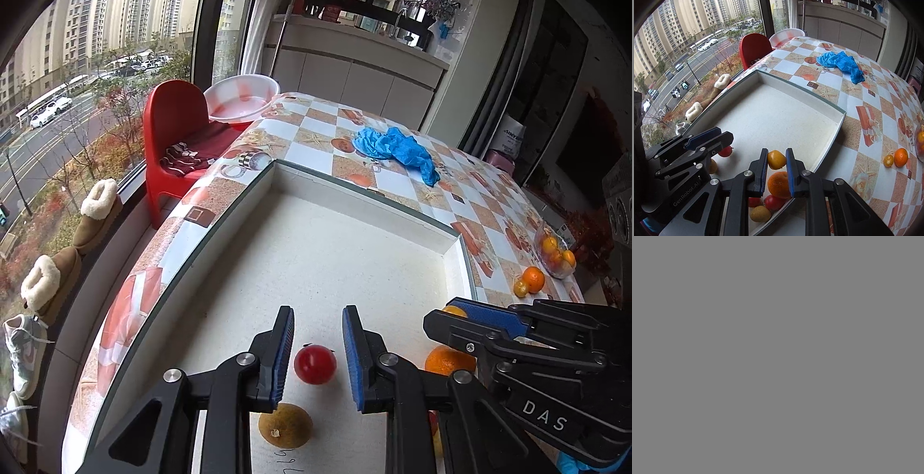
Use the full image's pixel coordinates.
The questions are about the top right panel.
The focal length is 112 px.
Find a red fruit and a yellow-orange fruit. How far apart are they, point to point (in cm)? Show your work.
Red fruit: pixel (774, 201), depth ≈ 11.3 cm
Yellow-orange fruit: pixel (776, 160), depth ≈ 10.5 cm
Gap in the image plane ≈ 6.1 cm
Depth gap = 11.3 - 10.5 = 0.8 cm
Total distance = √(gap in the image plane² + depth gap²) = √(6.1² + 0.8²) = 6.2 cm
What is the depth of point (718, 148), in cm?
11.3
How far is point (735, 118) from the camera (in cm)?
20.5
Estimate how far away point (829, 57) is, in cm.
28.6
